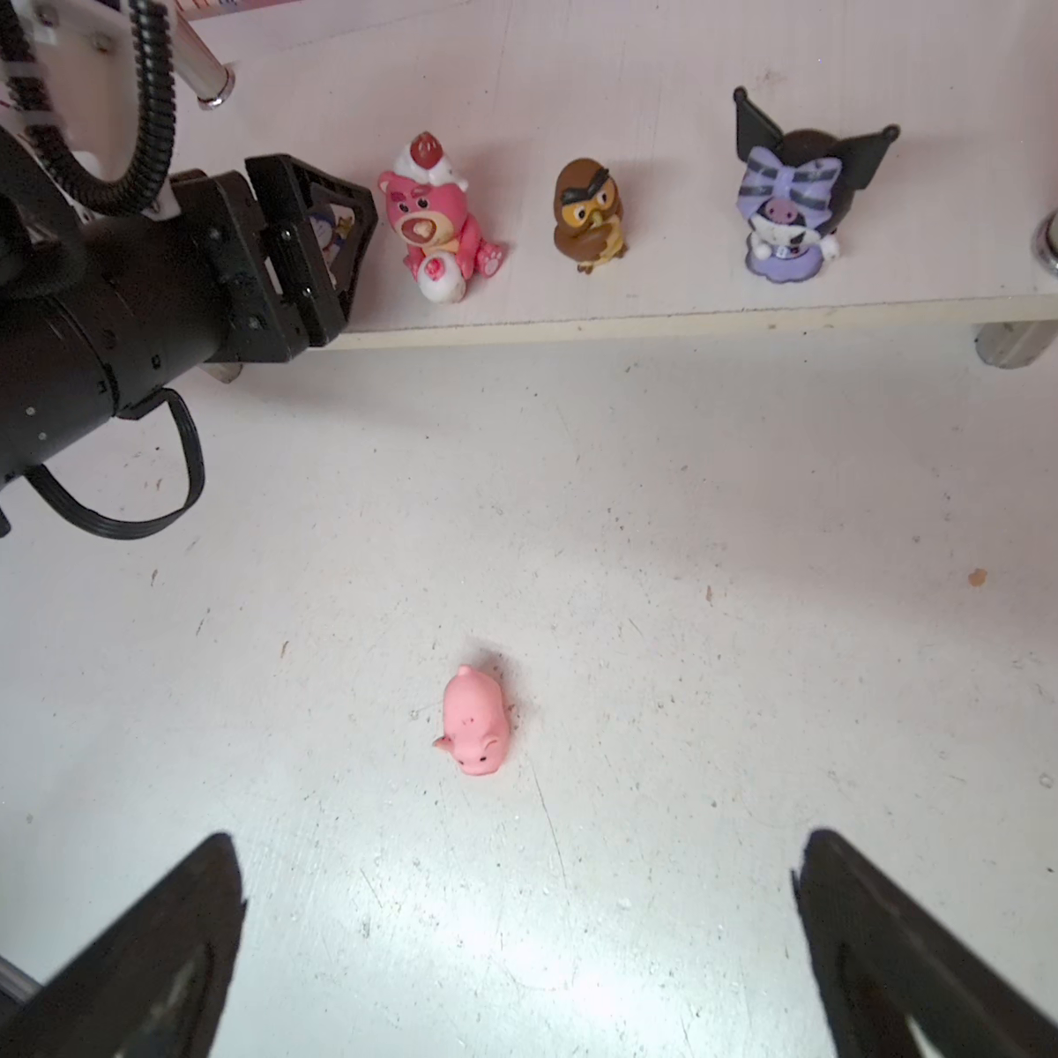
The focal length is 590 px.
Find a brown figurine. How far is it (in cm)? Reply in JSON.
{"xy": [589, 214], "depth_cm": 25.0}
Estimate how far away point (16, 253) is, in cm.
16.6
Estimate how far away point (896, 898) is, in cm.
7.6
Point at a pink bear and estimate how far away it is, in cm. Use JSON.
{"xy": [436, 214], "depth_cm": 26.6}
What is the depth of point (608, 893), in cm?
27.5
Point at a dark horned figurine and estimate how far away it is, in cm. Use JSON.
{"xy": [788, 200], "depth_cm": 20.6}
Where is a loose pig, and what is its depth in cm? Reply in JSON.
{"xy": [475, 724], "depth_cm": 28.9}
